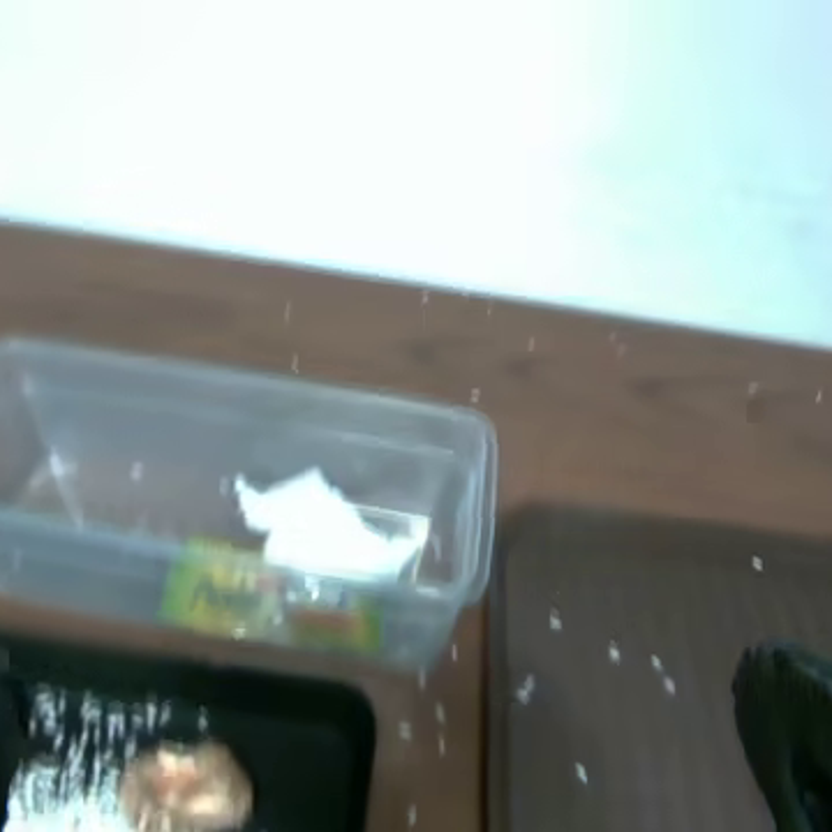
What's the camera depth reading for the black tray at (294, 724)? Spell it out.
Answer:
forty-one centimetres
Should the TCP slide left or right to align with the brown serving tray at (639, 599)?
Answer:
right
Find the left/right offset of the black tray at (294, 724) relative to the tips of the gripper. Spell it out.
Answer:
five centimetres to the left
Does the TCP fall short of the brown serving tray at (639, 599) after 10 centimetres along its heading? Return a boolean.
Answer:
true
